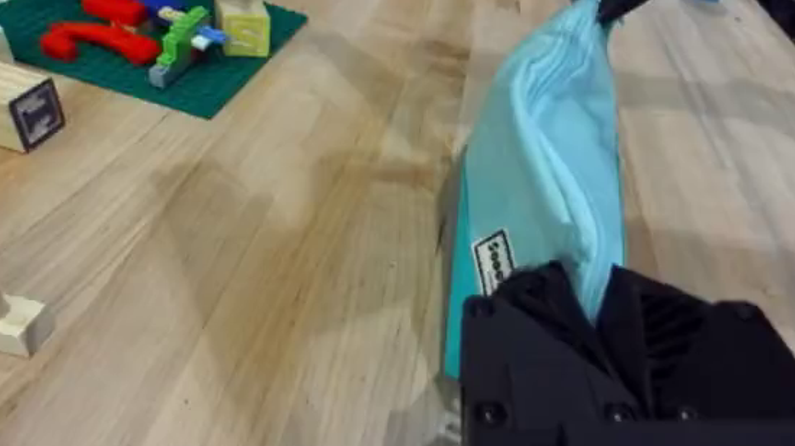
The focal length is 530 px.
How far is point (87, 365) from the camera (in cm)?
19.8
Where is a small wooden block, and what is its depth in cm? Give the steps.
Position in the image: (28, 107)
Edges: (29, 71), (29, 150)
Size in pixels = 150 - 71 = 79 px
True size ≈ 3.8 cm
Distance = focal length * true size / size in pixels = 530 * 3.8 / 79 = 25.5 cm
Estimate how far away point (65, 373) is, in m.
0.194
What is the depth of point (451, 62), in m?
0.440
